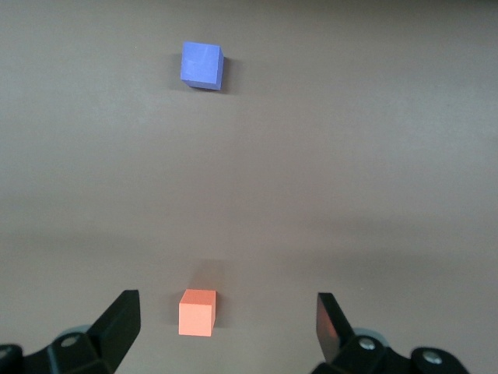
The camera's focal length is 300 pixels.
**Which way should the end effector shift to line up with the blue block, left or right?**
I'd say left.

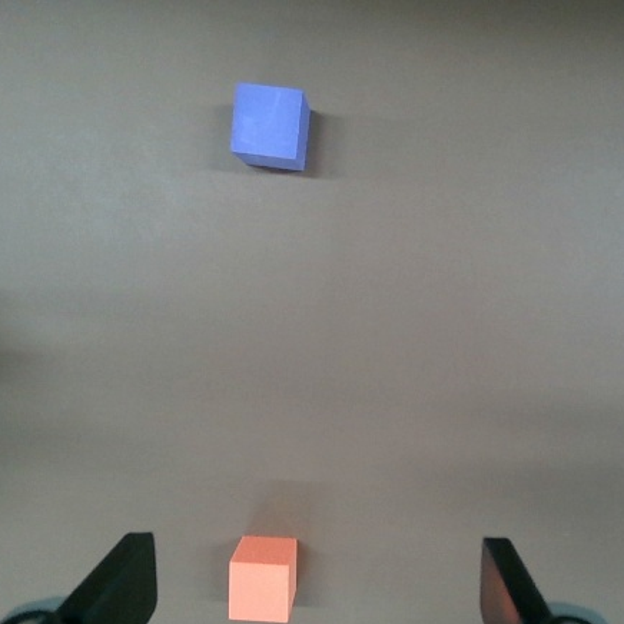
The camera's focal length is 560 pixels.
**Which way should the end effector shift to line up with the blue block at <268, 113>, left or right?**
I'd say left.

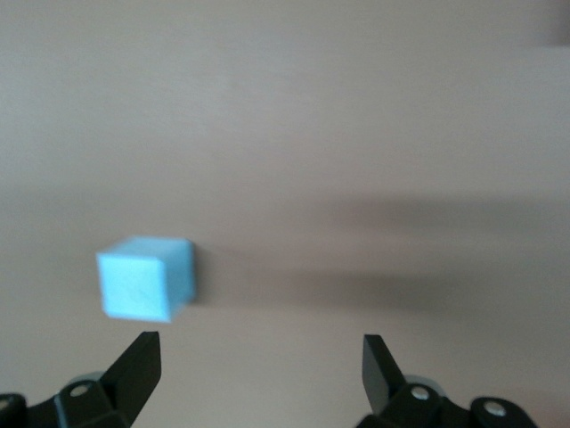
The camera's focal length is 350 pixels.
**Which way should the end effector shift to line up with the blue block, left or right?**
I'd say left.

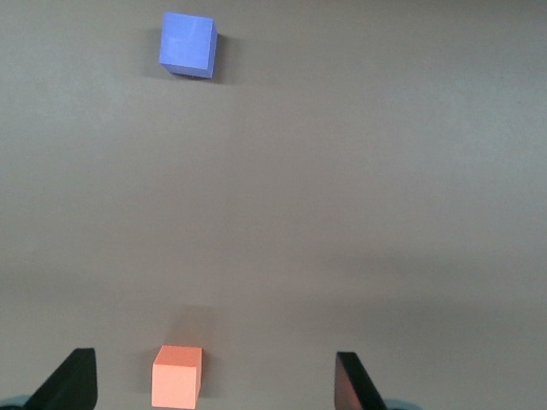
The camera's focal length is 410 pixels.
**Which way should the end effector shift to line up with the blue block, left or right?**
I'd say left.

